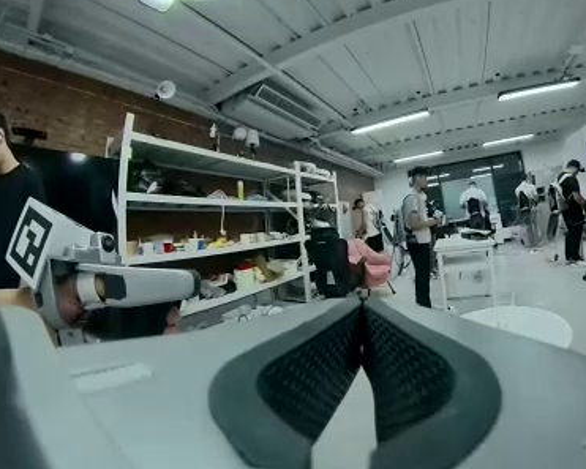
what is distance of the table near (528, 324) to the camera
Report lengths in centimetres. 70
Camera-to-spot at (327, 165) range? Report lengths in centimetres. 527
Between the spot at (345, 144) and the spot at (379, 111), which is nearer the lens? spot at (379, 111)
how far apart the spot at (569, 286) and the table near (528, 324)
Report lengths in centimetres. 253
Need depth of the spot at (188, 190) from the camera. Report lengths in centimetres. 215
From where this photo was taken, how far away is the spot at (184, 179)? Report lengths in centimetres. 281
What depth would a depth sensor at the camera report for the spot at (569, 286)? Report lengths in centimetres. 172
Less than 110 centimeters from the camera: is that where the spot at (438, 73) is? No.
